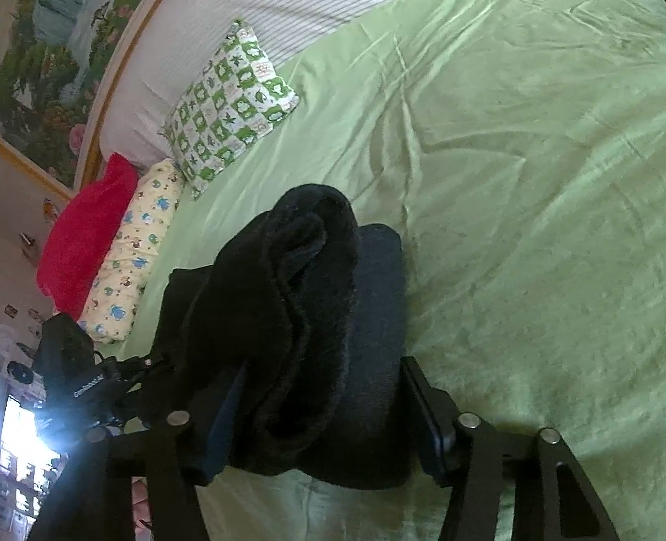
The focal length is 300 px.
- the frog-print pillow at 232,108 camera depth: 44.8 cm
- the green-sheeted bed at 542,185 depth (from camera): 10.2 cm
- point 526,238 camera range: 9.9 cm
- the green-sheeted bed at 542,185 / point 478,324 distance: 6.9 cm
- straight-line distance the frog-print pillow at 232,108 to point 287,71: 11.8 cm
